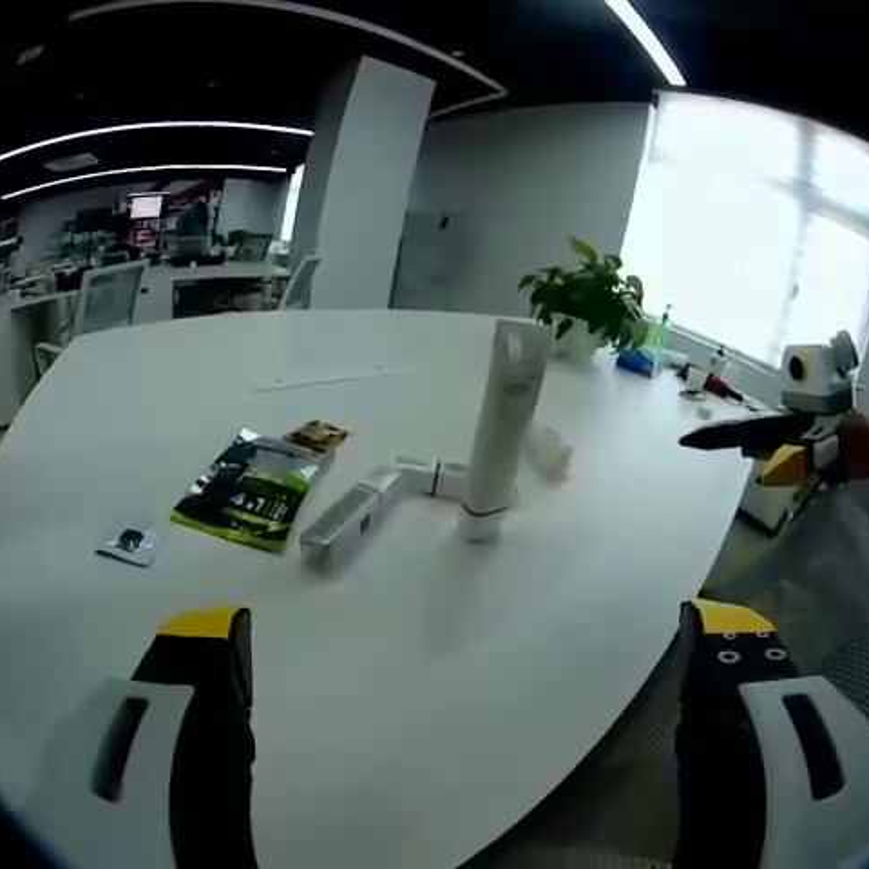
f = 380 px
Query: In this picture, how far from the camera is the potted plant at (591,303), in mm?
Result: 984
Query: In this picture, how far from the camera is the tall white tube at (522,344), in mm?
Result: 254
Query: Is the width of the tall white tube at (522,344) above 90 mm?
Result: No
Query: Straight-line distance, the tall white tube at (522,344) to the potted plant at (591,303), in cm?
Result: 84.8
